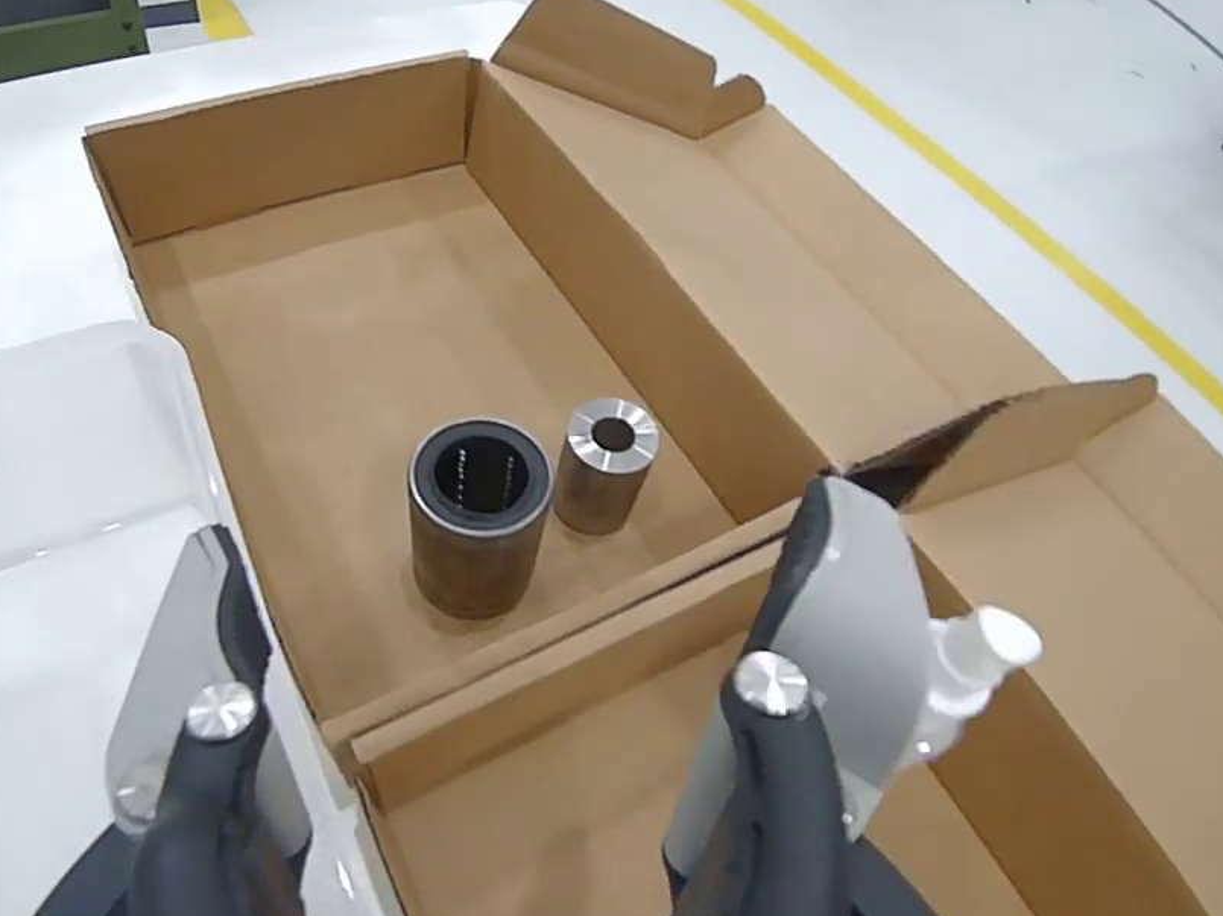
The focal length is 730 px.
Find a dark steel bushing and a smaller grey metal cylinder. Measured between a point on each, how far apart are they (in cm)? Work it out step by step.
Dark steel bushing: at (476, 520), depth ≈ 25.0 cm
Smaller grey metal cylinder: at (608, 462), depth ≈ 29.1 cm
Gap in the image plane ≈ 5.5 cm
Depth gap = 29.1 − 25.0 = 4.1 cm
Distance = √(gap in the image plane² + depth gap²) = √(5.5² + 4.1²) = 6.9 cm
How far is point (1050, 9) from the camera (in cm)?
248.8
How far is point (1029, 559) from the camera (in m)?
0.291
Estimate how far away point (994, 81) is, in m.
2.043
